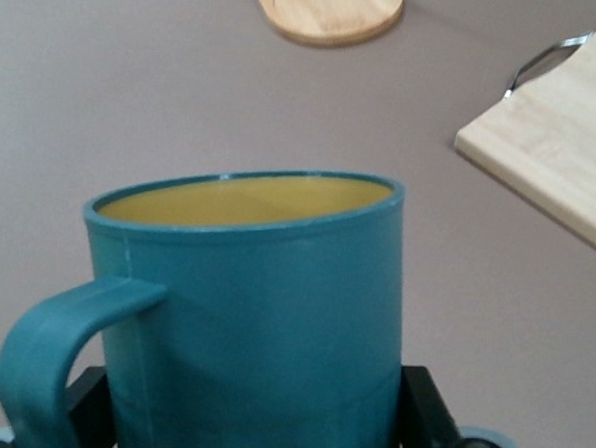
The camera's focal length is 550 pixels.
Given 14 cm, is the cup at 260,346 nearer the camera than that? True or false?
true
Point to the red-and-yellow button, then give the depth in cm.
I'd need a view that shows the red-and-yellow button, and this one doesn't.
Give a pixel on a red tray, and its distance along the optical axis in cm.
I don't see the red tray anywhere in the frame.
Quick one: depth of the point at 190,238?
Looks like 10.1 cm.
